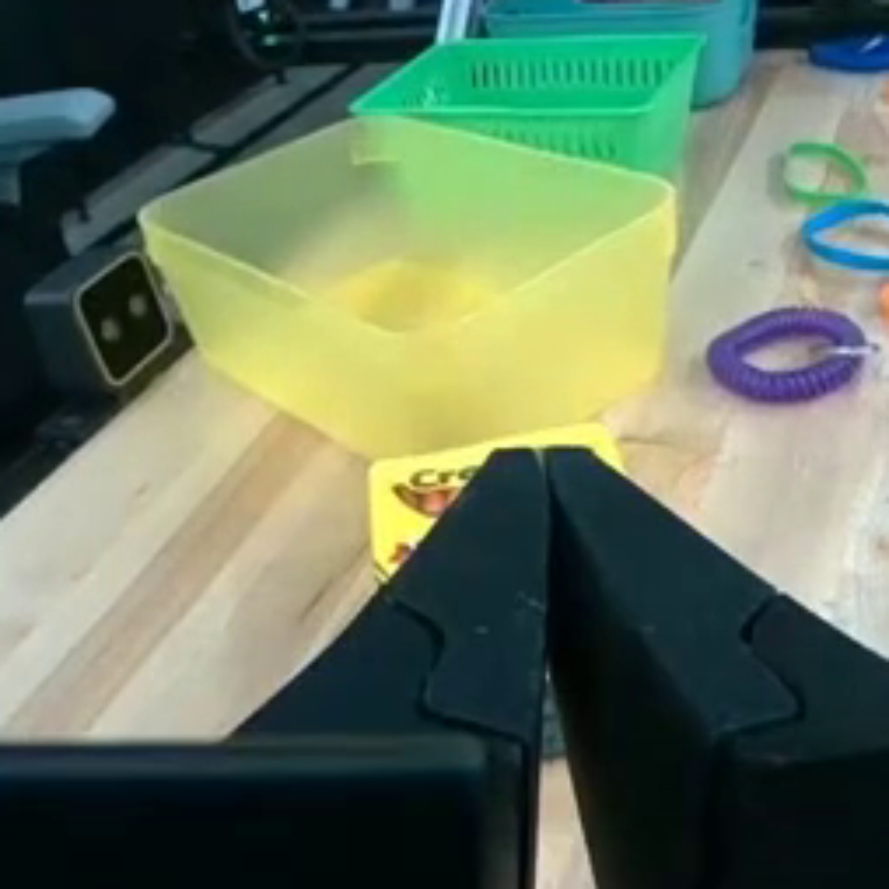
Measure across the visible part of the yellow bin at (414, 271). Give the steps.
Actual span: about 18.6 cm
Edge pixels: (173, 288), (666, 288)
Apparent span = 666 - 173 = 493 px
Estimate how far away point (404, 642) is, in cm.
6.7
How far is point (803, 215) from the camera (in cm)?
50.4
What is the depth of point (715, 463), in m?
0.360
